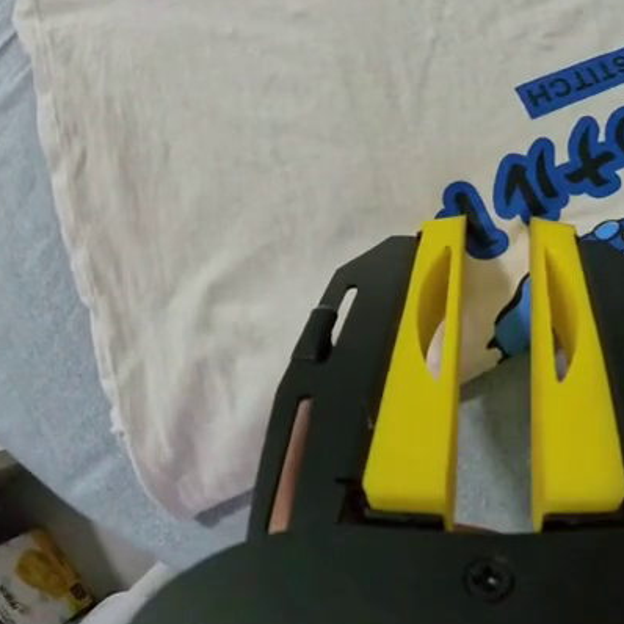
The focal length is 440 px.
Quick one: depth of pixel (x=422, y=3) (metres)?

The depth is 0.191 metres.

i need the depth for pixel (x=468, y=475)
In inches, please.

It's 7.7 inches away.

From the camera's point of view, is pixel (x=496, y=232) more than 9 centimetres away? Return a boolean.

True

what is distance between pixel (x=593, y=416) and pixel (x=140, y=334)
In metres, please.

It's about 0.204 metres.

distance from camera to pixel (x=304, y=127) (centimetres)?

Somewhere near 20.5 centimetres.

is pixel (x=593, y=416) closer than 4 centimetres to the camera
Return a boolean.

False

